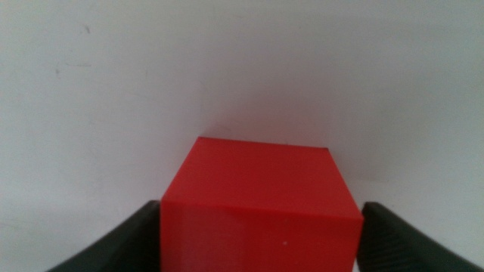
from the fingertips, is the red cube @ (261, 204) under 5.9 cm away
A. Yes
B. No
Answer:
A.
